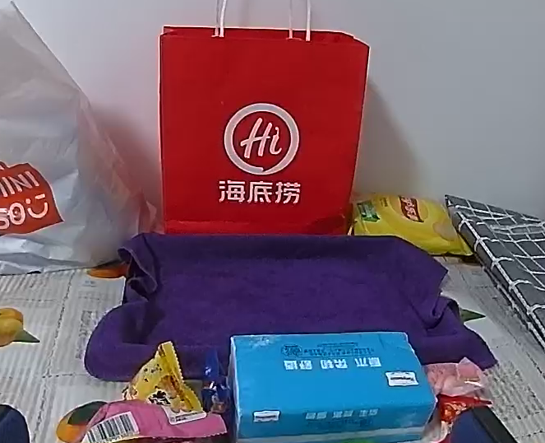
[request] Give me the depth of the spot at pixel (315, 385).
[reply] Estimated at 36.5 centimetres.
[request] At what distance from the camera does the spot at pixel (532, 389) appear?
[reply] 44.8 centimetres from the camera.
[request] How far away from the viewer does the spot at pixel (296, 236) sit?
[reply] I'd estimate 62.1 centimetres.
